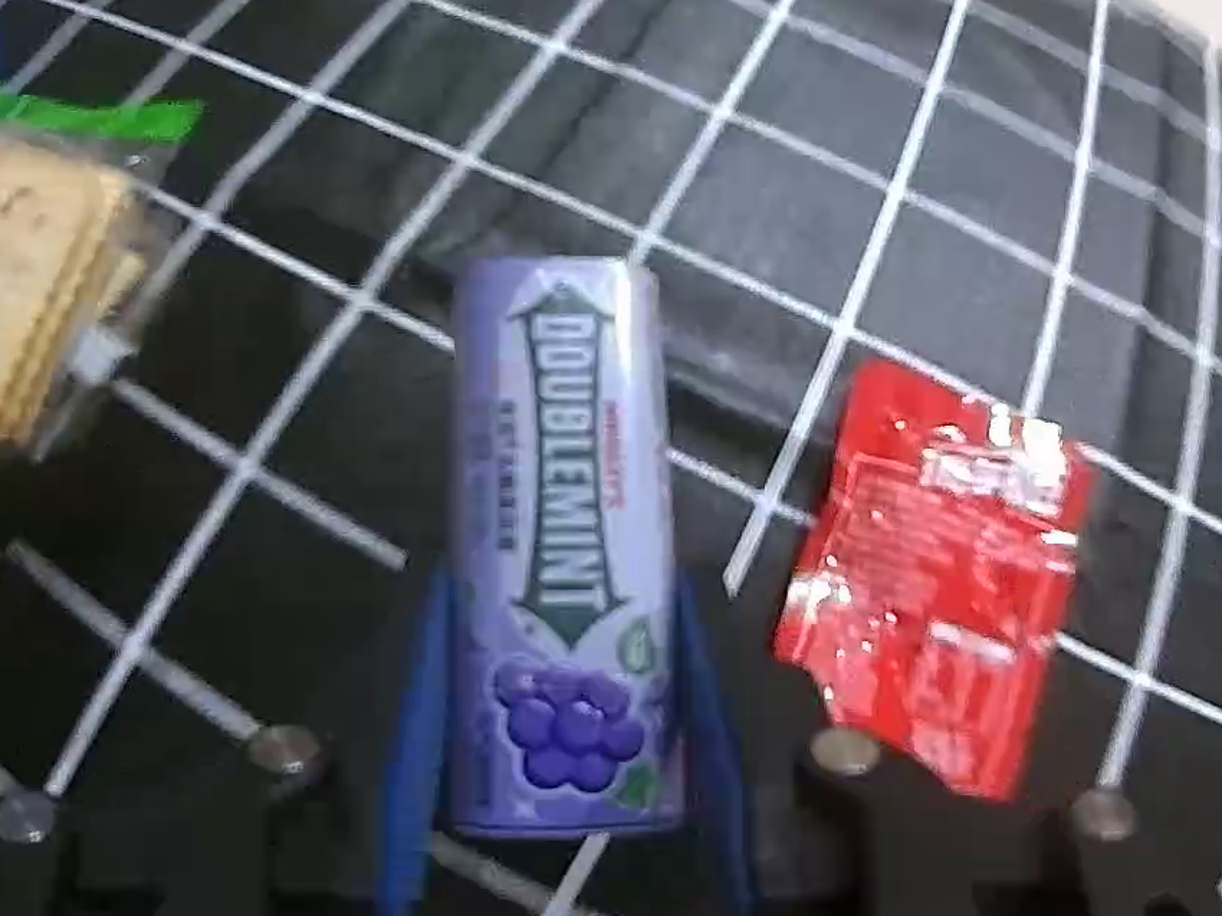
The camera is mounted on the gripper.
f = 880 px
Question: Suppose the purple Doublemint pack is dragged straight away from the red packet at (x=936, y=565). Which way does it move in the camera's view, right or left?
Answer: left

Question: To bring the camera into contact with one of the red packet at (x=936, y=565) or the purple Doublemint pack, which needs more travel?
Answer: the red packet

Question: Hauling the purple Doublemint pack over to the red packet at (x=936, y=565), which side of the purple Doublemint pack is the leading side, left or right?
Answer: right

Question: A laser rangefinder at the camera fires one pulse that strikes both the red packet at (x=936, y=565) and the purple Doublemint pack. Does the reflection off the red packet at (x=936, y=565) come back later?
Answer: yes

